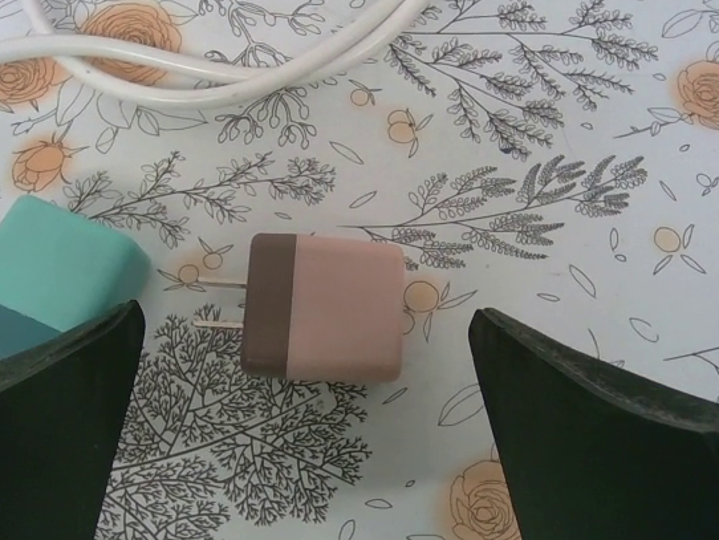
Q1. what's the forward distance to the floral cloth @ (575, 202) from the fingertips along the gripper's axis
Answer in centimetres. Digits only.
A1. 5.1

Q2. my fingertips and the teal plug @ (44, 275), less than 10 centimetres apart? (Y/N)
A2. Y.

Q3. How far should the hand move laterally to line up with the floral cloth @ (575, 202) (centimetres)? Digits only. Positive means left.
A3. -9.4

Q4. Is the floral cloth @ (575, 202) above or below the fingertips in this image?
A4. Above.

